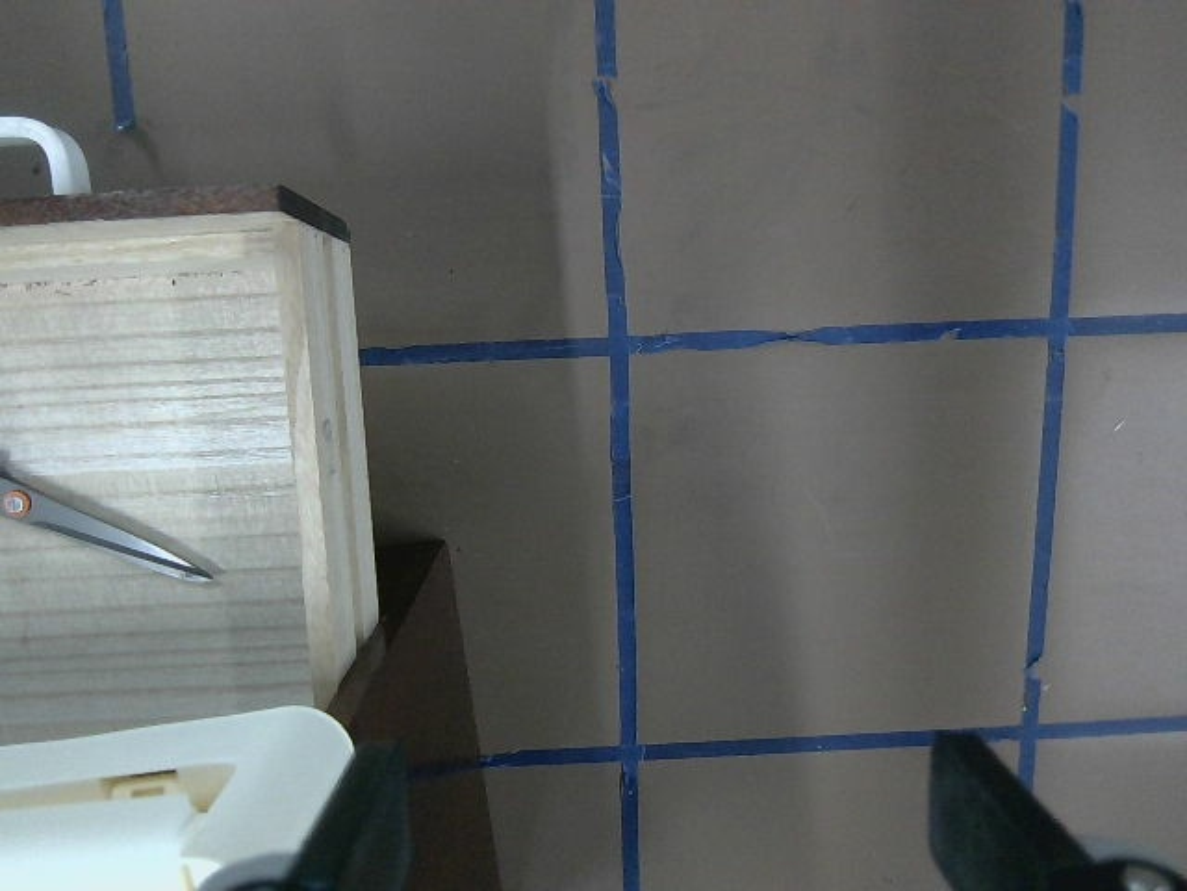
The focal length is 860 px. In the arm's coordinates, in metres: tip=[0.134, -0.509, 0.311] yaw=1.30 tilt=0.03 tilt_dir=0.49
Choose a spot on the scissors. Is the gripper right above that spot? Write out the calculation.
Scissors: at (26, 505)
Spot straight below the gripper: (607, 473)
Offset right in the image ~ -0.237 m
Offset up in the image ~ 0.015 m (measured parallel to the ground, though from here the point appears below the landing spot)
Image right, in the arm's axes = (cos(yaw), sin(yaw)) = (cos(1.30), sin(1.30)) = (0.267, 0.964)
Image up, in the arm's axes = (-sin(yaw), cos(yaw)) = (-0.964, 0.267)
Move = offset right * image right + offset up * image up = -0.237 * (0.267, 0.964) + 0.015 * (-0.964, 0.267) = (-0.078, -0.224) m
New position = tip + move = (0.134, -0.509) + (-0.078, -0.224) = (0.056, -0.733) m
Length of the move = sqrt((-0.078)**2 + (-0.224)**2) = 0.237 m
Lined up (within 0.02 m)? 0.237 >= 0.02, so no
